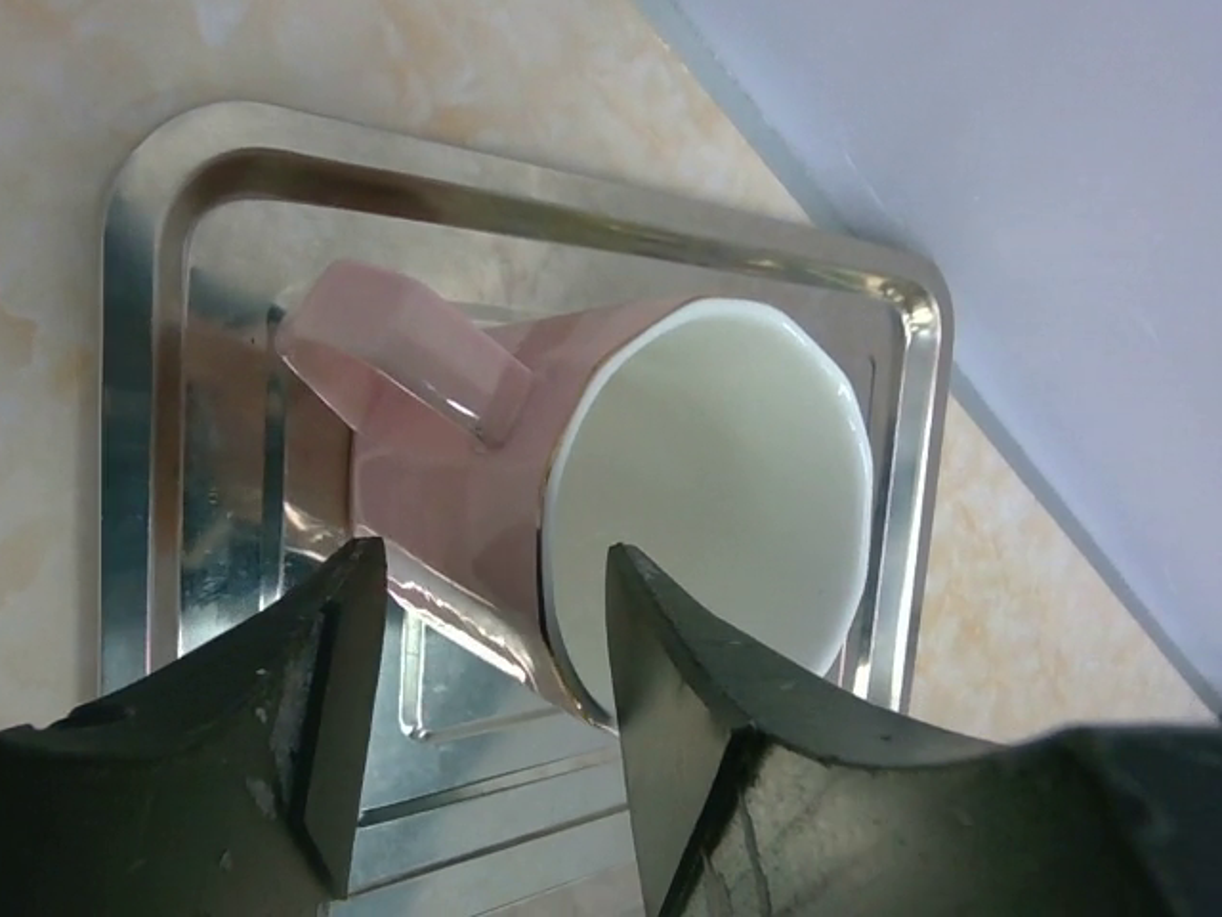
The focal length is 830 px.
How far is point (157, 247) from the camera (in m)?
0.190
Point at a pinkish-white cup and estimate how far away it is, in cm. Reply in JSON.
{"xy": [697, 415], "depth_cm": 17.1}
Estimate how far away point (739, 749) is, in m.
0.067
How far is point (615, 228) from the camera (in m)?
0.265
